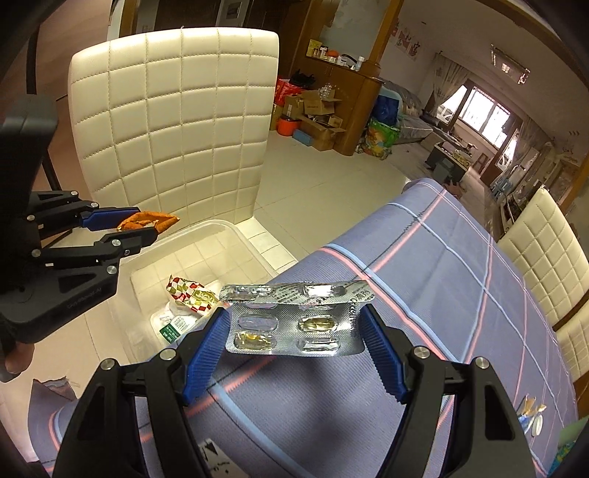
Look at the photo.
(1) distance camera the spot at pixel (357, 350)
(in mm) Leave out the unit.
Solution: 112
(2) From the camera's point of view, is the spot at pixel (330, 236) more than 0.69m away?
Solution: Yes
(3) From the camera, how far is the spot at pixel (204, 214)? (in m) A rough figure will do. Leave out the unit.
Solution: 0.52
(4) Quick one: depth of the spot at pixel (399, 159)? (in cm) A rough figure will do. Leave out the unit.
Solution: 263
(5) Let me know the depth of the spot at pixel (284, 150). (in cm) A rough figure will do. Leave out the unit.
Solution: 193
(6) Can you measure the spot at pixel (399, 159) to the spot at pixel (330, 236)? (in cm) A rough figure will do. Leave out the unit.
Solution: 206
